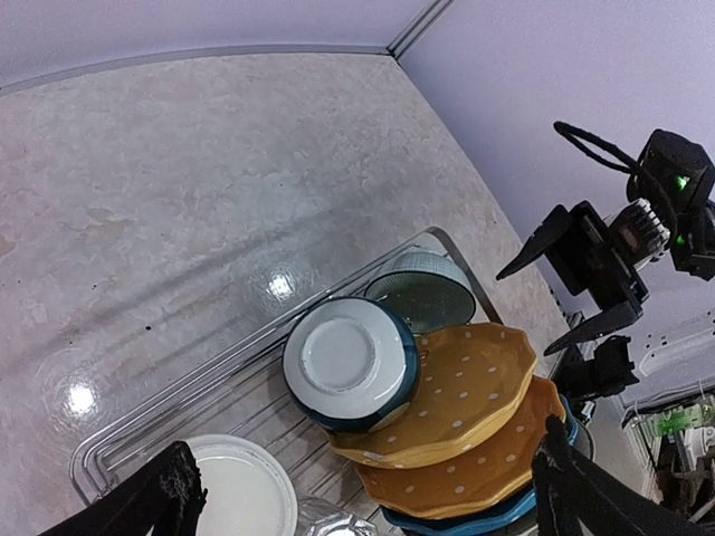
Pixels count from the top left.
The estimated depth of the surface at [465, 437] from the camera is 9 inches.
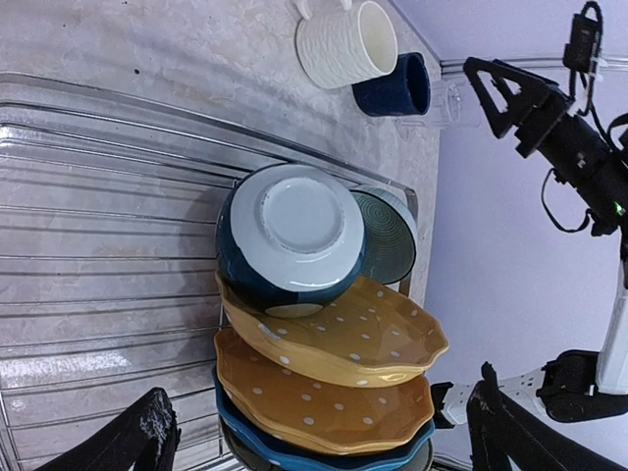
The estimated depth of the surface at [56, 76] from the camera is 7 inches.
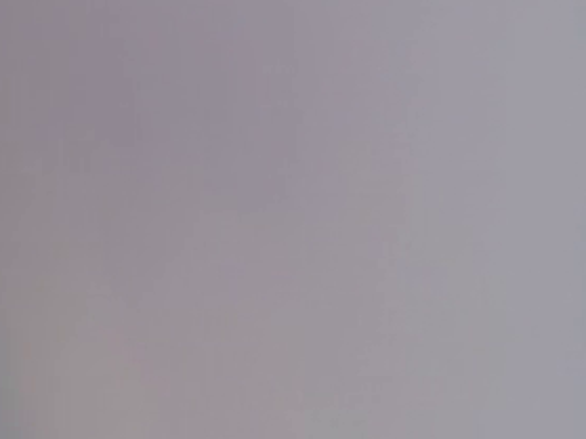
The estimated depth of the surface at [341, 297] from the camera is 21 inches.
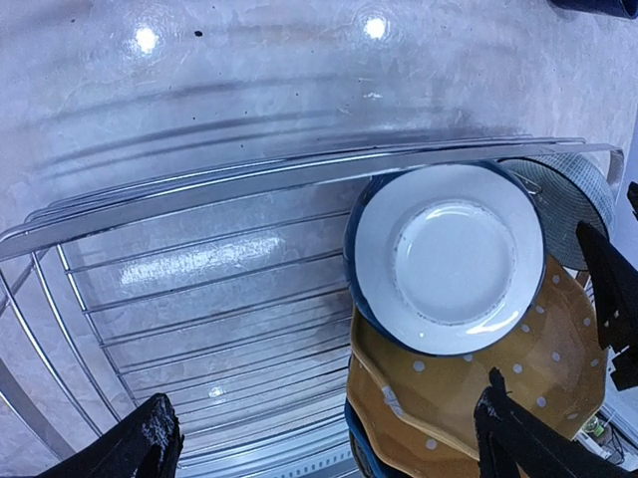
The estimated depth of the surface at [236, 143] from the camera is 8 inches.
